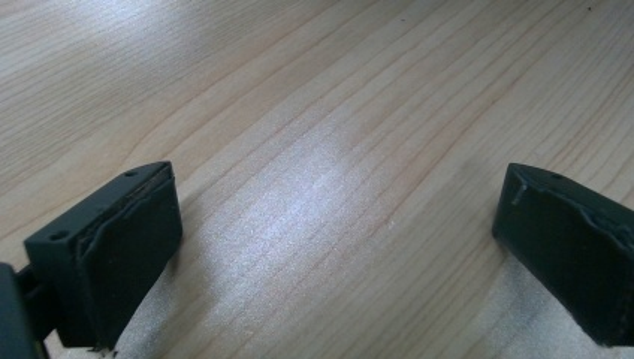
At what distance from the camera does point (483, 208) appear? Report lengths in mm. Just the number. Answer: 100
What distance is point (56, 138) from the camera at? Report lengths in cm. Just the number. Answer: 10.7
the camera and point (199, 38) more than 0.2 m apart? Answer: No
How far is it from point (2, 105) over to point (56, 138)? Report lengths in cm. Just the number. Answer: 2.5
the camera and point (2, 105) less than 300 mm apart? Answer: Yes
